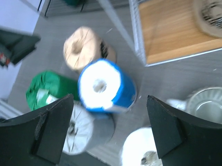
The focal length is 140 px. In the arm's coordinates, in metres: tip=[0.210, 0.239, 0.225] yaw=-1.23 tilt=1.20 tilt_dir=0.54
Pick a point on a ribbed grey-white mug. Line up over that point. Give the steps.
Ribbed grey-white mug: pixel (204, 103)
Spot straight below the gripper: (149, 111)
Offset right in the image ≈ 0.115 m
Offset up in the image ≈ 0.012 m
Image right, in the arm's axes = (cos(yaw), sin(yaw)) = (cos(-1.23), sin(-1.23)) = (0.334, -0.942)
Image up, in the arm's axes = (-sin(yaw), cos(yaw)) = (0.942, 0.334)
Move = offset right × image right + offset up × image up = 0.115 × (0.334, -0.942) + 0.012 × (0.942, 0.334) = (0.050, -0.104) m
New position = tip + move = (0.210, 0.239) + (0.050, -0.104) = (0.260, 0.135) m
Distance to move = √(0.050² + (-0.104)²) = 0.115 m
Lined up before the move (within 0.02 m)? 0.115 ≥ 0.02, so no
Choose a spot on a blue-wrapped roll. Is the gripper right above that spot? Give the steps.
Blue-wrapped roll: pixel (104, 88)
Spot straight below the gripper: (149, 111)
Offset right in the image ≈ -0.067 m
Offset up in the image ≈ 0.041 m
Image right, in the arm's axes = (cos(yaw), sin(yaw)) = (cos(-1.23), sin(-1.23)) = (0.334, -0.942)
Image up, in the arm's axes = (-sin(yaw), cos(yaw)) = (0.942, 0.334)
Move = offset right × image right + offset up × image up = -0.067 × (0.334, -0.942) + 0.041 × (0.942, 0.334) = (0.016, 0.077) m
New position = tip + move = (0.210, 0.239) + (0.016, 0.077) = (0.226, 0.316) m
Distance to move = √(0.016² + 0.077²) = 0.079 m
Lined up (within 0.02 m)? 0.079 ≥ 0.02, so no
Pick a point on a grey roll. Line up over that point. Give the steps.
Grey roll: pixel (81, 129)
Spot straight below the gripper: (149, 111)
Offset right in the image ≈ -0.111 m
Offset up in the image ≈ -0.040 m
Image right, in the arm's axes = (cos(yaw), sin(yaw)) = (cos(-1.23), sin(-1.23)) = (0.334, -0.942)
Image up, in the arm's axes = (-sin(yaw), cos(yaw)) = (0.942, 0.334)
Move = offset right × image right + offset up × image up = -0.111 × (0.334, -0.942) + (-0.040) × (0.942, 0.334) = (-0.075, 0.091) m
New position = tip + move = (0.210, 0.239) + (-0.075, 0.091) = (0.135, 0.330) m
Distance to move = √((-0.075)² + 0.091²) = 0.118 m
Lined up before the move (within 0.02 m)? 0.118 ≥ 0.02, so no
